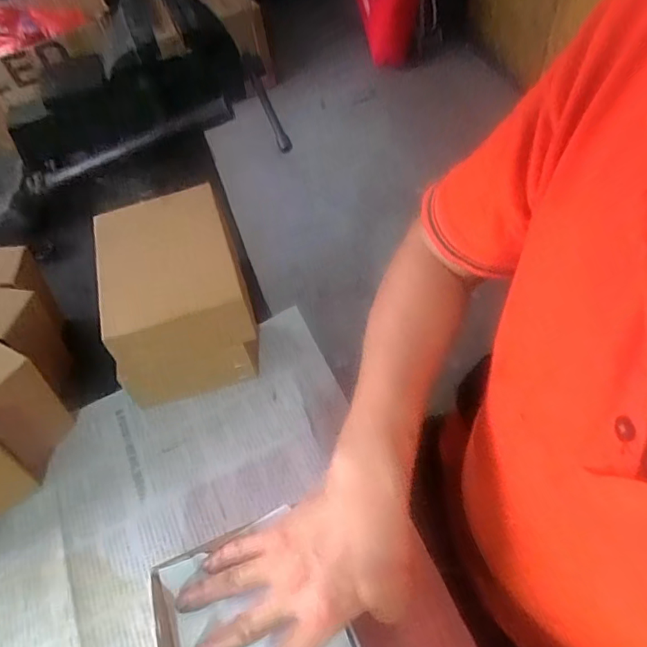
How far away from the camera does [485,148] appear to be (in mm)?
354

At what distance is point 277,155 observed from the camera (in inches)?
62.63

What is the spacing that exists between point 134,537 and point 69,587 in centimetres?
5.7

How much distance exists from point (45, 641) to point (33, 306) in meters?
0.262

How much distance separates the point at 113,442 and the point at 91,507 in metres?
0.059

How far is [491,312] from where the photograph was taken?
661mm

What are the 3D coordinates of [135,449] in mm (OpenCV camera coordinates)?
(-170, 113, 459)

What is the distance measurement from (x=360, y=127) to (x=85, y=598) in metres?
1.740

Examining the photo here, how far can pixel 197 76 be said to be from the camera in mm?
681

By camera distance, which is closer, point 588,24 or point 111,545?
point 588,24

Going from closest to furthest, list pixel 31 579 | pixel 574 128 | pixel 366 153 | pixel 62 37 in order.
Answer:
pixel 574 128 < pixel 31 579 < pixel 62 37 < pixel 366 153

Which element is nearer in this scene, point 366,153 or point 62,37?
point 62,37

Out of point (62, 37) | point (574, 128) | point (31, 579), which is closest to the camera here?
point (574, 128)

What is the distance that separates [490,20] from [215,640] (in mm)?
2542

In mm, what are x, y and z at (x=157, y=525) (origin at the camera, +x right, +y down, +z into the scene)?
(-137, 167, 421)

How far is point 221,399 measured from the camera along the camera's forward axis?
49.1 cm

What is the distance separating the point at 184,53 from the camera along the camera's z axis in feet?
2.045

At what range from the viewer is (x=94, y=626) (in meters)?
0.379

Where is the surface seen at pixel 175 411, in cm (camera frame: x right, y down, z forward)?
(-14.0, 8.4, 48.2)

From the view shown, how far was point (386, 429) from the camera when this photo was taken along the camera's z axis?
0.347 m

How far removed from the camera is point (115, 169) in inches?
25.03

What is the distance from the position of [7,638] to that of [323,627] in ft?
0.841

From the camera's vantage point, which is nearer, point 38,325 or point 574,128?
point 574,128
